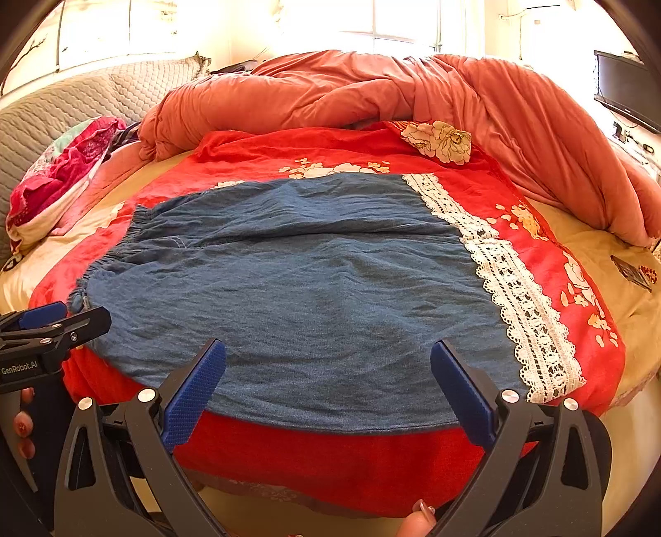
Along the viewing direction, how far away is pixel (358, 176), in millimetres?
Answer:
389 mm
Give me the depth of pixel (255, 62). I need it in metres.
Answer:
1.527 m
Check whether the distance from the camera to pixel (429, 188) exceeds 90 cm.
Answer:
No
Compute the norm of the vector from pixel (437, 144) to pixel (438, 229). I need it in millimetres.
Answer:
300 mm
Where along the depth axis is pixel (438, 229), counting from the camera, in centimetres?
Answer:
27.3 cm
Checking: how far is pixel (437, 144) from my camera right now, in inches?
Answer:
17.7 in
